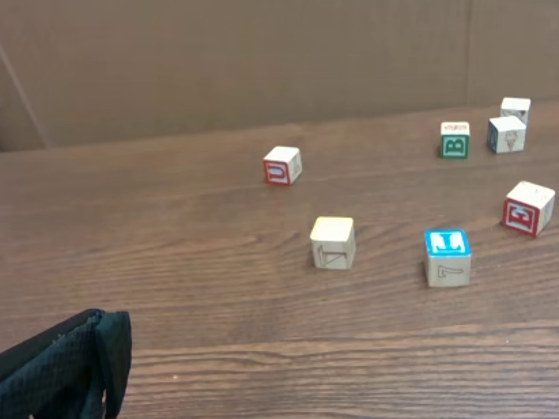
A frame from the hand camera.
Query: Determine whether the blue-faced cube at (x=450, y=252) is narrower than 1.4 cm. Reply YES or NO.
Result: NO
Query: Determine whether the red-faced cube at (x=528, y=206) is narrower than 6 cm. Reply YES or NO.
Result: YES
Query: The length of the blue-faced cube at (x=450, y=252) is what?
Result: about 4.2 cm
Query: which is nearer, the green-faced cube at (x=453, y=129) or the red-faced cube at (x=528, y=206)
Result: the red-faced cube
